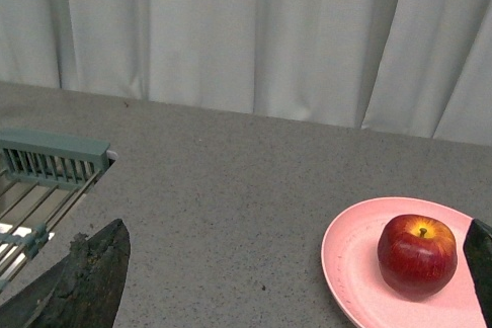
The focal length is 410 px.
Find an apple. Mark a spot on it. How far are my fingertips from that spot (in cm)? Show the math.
Where the fingertips would meet: at (296, 232), depth ≈ 10.2 cm
Apple: at (416, 244), depth ≈ 39.0 cm
Forward = object depth - fingertip depth = 39.0 - 10.2 = 28.8 cm
Right of the fingertips ≈ 14.6 cm
Down from the fingertips ≈ 6.5 cm
Straight-line distance = sqrt(forward^2 + right^2 + down^2) = sqrt(28.8^2 + 14.6^2 + 6.5^2) = 32.9 cm
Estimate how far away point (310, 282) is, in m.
0.44
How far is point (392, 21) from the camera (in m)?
0.61
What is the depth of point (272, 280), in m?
0.44
